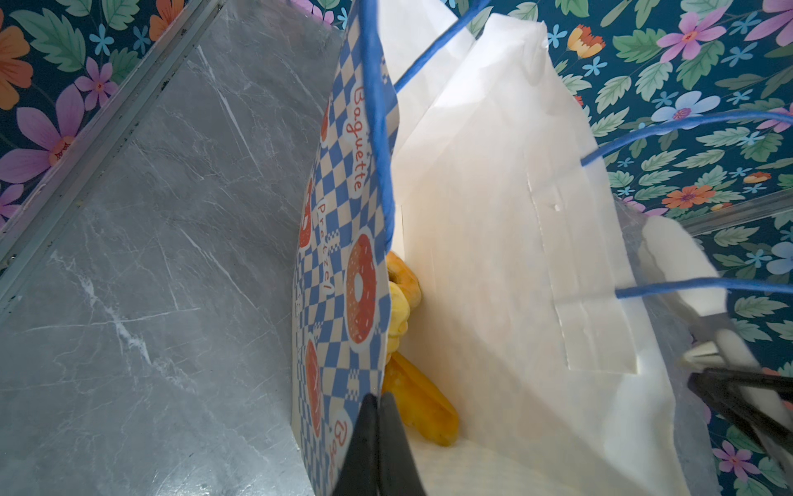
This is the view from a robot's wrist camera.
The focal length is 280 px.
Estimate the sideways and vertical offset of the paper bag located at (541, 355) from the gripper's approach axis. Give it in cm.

The in-plane displacement from the gripper axis to the paper bag located at (541, 355) amounts to 10.7 centimeters to the right and 5.3 centimeters down.

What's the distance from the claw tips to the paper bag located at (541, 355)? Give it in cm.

Around 13.9 centimeters, I'd say.

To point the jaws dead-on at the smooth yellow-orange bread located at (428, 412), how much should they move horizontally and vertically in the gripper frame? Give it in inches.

It's 1.7 inches to the right and 5.7 inches down.

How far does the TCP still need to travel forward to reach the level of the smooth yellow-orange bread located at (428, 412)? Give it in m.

0.098 meters from the fingertips.

